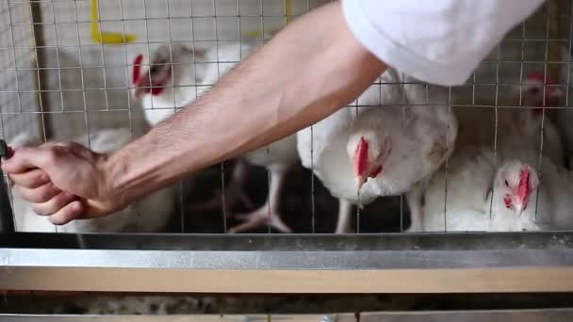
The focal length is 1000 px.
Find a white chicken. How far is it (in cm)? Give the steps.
Location: (186, 95)
Endpoints: (163, 46), (289, 231)
Size in pixels = sqrt((289 - 163)^2 + (231 - 46)^2) = 224 px
Real size: about 29.0 cm
Distance from the camera = focal length * real size / size in pixels = 1000 * 29.0 / 224 = 129.5 cm
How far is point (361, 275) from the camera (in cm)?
90.0
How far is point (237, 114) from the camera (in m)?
0.834
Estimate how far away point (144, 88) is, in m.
1.295
